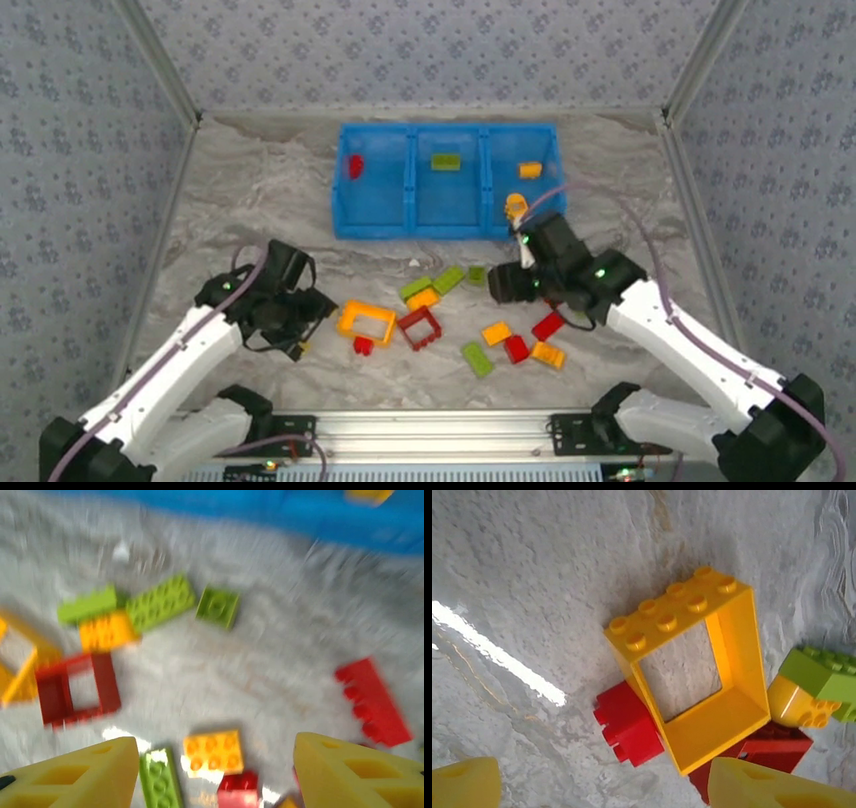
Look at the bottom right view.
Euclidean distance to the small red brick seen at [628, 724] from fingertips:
8 cm
